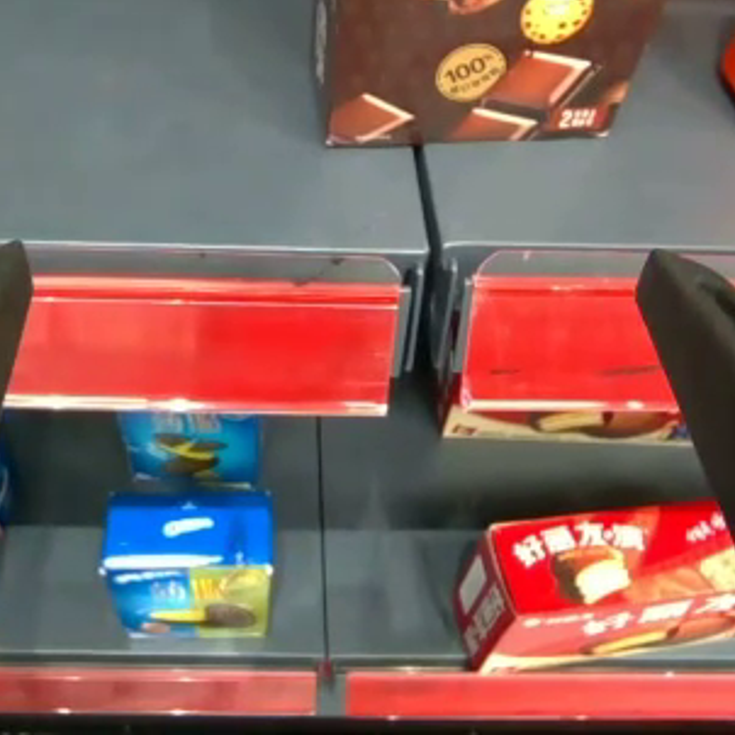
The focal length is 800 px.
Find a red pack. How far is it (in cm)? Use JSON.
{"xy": [604, 585], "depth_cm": 47.2}
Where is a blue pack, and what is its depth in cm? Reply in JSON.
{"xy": [186, 541], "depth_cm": 46.7}
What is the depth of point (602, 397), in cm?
23.1
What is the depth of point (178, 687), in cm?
55.0
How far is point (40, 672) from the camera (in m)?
0.544
